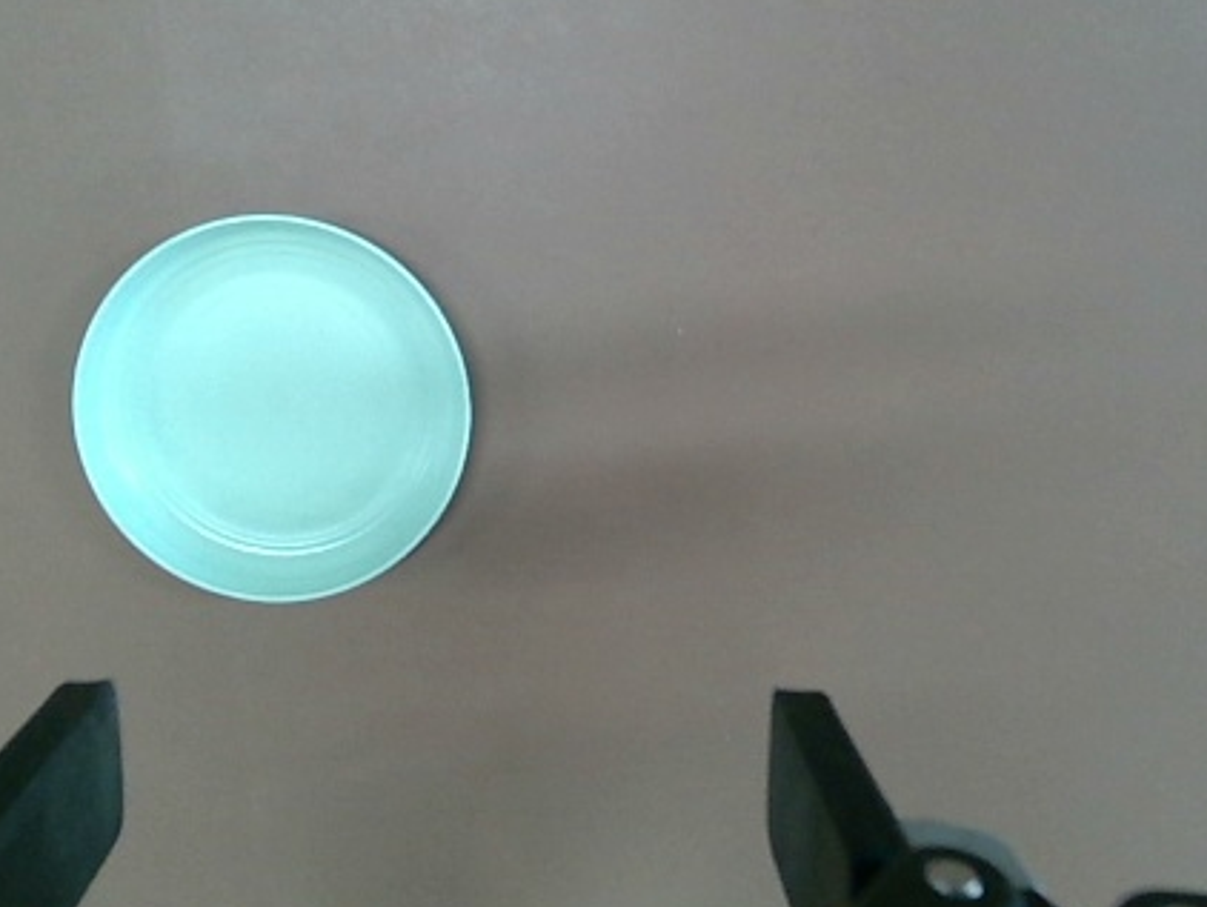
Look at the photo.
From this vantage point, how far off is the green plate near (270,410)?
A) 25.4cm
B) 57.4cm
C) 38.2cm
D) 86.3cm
B)
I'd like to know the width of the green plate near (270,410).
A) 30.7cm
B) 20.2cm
B)
